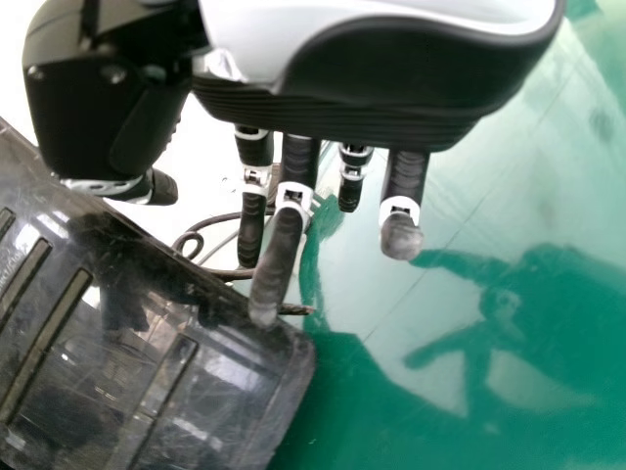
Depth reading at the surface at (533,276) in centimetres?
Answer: roughly 9.8cm
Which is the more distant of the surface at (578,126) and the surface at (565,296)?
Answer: the surface at (578,126)
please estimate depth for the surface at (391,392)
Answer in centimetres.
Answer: roughly 11.6cm
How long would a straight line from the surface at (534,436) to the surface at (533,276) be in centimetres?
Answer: roughly 4.8cm
